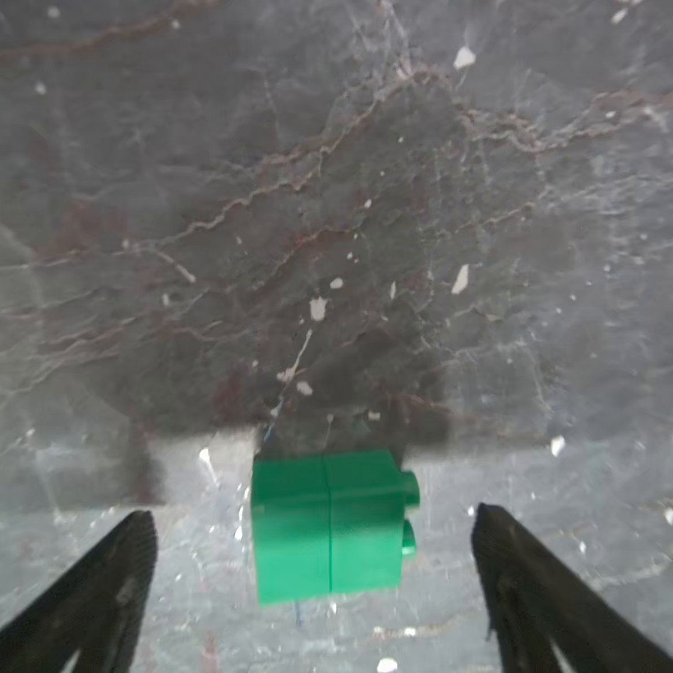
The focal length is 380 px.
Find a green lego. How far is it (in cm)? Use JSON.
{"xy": [333, 534], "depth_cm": 8.9}
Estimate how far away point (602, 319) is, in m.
0.10
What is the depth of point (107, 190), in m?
0.08
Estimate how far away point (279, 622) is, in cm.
12.4
